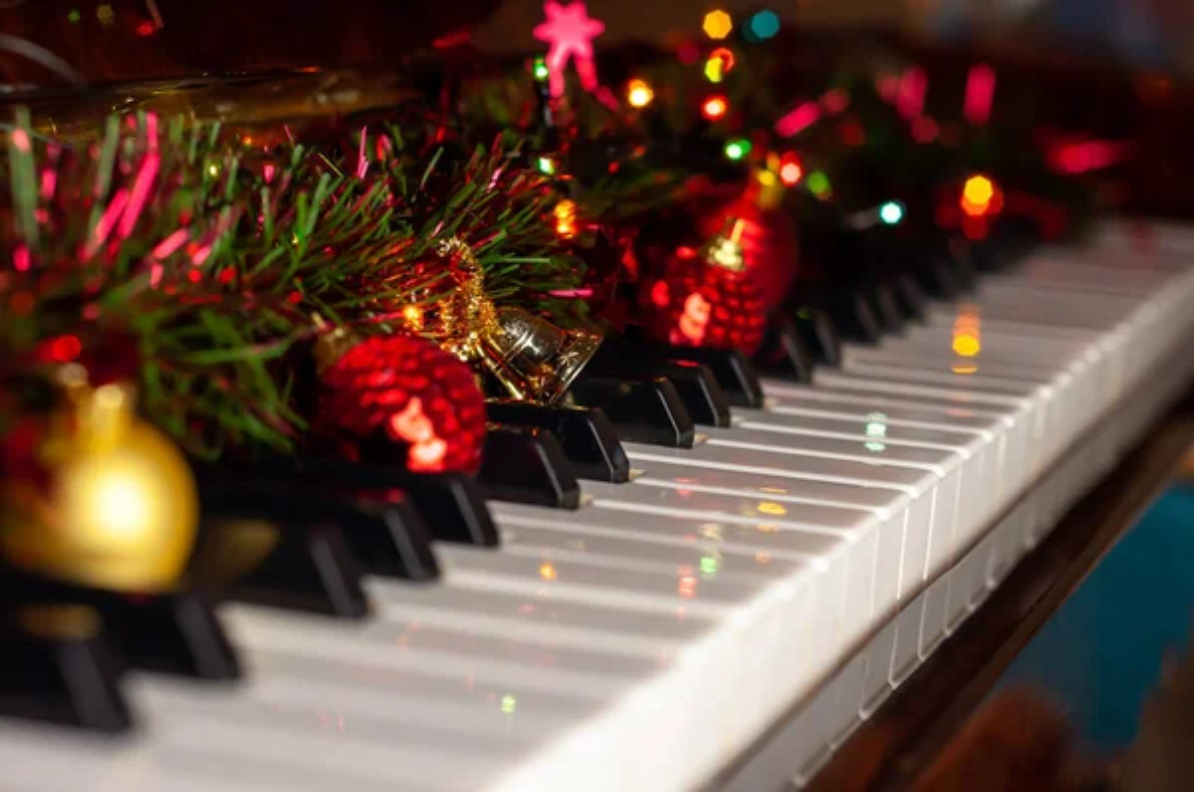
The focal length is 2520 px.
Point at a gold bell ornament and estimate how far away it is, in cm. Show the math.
Pixel: (508, 337)
Edge pixels: (440, 251), (570, 383)
Apparent span = √((570 − 440)² + (383 − 251)²) = 185 px
True span ≈ 3.3 cm
Distance = focal length × true span ÷ apparent span = 2520 × 3.3 ÷ 185 = 45.0 cm
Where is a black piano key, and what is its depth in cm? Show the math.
Pixel: (381, 482)
Edge pixels: (259, 456), (492, 518)
Apparent span = √((492 − 259)² + (518 − 456)²) = 241 px
True span ≈ 3.7 cm
Distance = focal length × true span ÷ apparent span = 2520 × 3.7 ÷ 241 = 38.7 cm
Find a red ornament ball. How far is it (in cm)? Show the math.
Pixel: (406, 402)
Edge pixels: (323, 373), (484, 432)
Apparent span = √((484 − 323)² + (432 − 373)²) = 171 px
True span ≈ 2.7 cm
Distance = focal length × true span ÷ apparent span = 2520 × 2.7 ÷ 171 = 39.8 cm
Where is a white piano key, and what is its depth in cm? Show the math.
Pixel: (840, 472)
Edge pixels: (629, 444), (952, 524)
Apparent span = √((952 − 629)² + (524 − 444)²) = 333 px
True span ≈ 5.8 cm
Distance = focal length × true span ÷ apparent span = 2520 × 5.8 ÷ 333 = 43.9 cm
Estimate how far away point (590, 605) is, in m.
0.364
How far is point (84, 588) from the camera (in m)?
0.333
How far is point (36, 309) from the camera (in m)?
0.349
